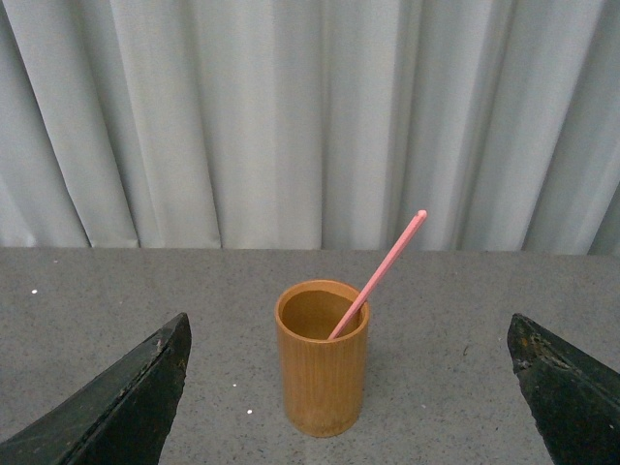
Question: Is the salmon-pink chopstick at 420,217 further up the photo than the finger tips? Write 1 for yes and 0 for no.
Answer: 1

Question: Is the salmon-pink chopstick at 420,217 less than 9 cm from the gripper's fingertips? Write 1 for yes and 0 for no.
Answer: 0

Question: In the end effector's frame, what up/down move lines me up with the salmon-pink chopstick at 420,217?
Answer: 6.8 cm down

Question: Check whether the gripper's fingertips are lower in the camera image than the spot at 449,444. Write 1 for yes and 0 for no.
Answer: 0

